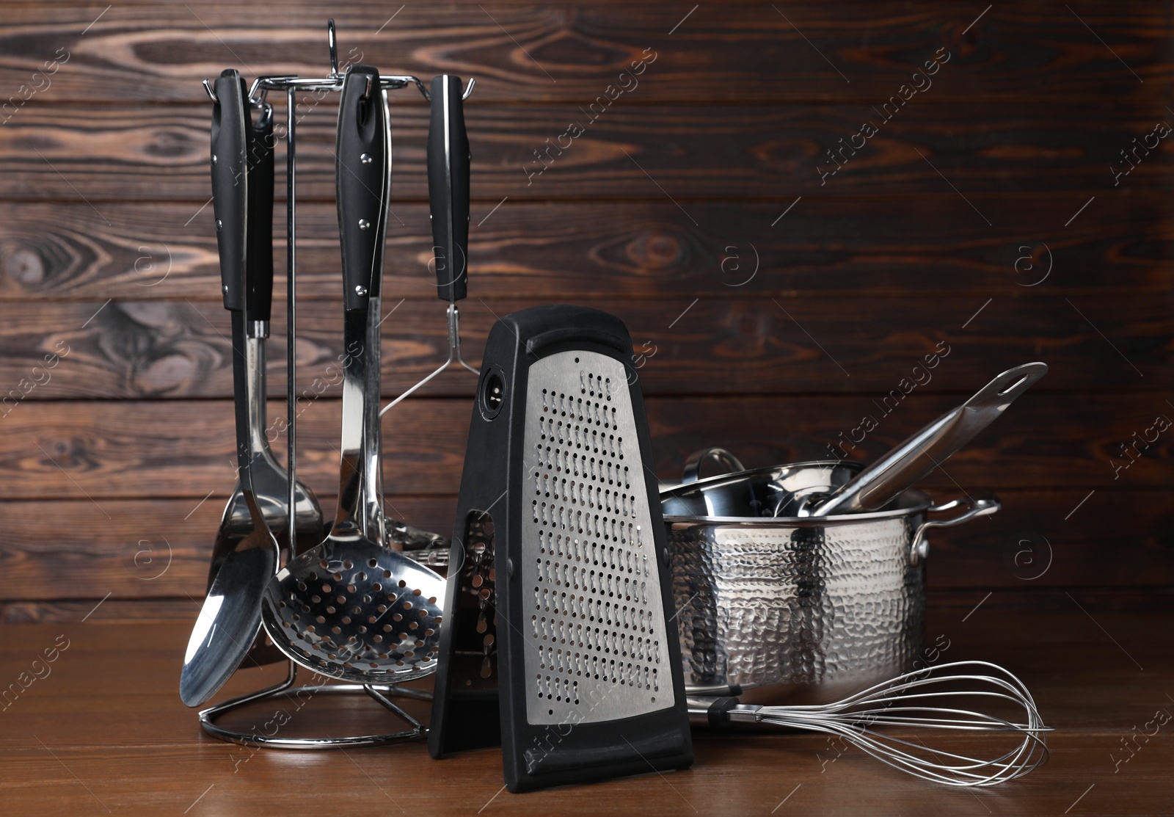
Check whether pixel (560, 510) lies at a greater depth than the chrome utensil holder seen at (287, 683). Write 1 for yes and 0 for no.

0

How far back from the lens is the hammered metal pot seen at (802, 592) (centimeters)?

~83.5 centimeters.

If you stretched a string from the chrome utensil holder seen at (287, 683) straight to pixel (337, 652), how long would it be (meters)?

~0.099 meters.

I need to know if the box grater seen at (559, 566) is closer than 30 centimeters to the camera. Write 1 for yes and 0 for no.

0

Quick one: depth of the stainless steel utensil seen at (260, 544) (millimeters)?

~884 millimeters.

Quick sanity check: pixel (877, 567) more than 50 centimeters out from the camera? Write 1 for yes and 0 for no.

1

